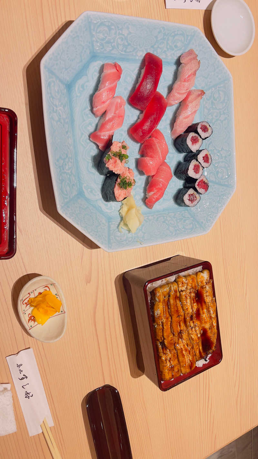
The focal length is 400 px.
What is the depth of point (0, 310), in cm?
49.5
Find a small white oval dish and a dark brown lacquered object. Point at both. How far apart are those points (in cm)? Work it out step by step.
Small white oval dish: at (53, 321), depth ≈ 50.4 cm
Dark brown lacquered object: at (144, 316), depth ≈ 50.5 cm
Difference in the image plane ≈ 11.5 cm
Depth difference = 50.5 − 50.4 = 0.1 cm
Total distance = √(difference in the image plane² + depth difference²) = √(11.5² + 0.1²) = 11.5 cm
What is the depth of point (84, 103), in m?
0.52
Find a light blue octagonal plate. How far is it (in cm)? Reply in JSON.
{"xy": [79, 123], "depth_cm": 51.6}
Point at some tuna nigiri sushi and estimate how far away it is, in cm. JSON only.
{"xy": [147, 81], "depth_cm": 52.5}
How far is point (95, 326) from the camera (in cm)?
54.4
